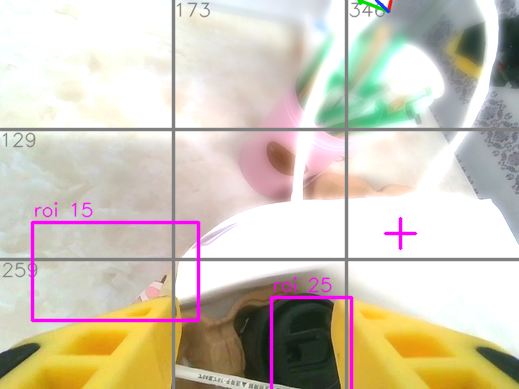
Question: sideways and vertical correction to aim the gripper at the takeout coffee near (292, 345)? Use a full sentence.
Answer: The horizontal and vertical correction to target the takeout coffee near (292, 345) is 29mm to the right and 143mm down.

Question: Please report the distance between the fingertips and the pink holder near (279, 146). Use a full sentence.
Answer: The distance separating the pink holder near (279, 146) from the fingertips is 298mm.

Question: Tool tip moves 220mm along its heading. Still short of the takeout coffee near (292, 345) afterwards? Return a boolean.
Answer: False

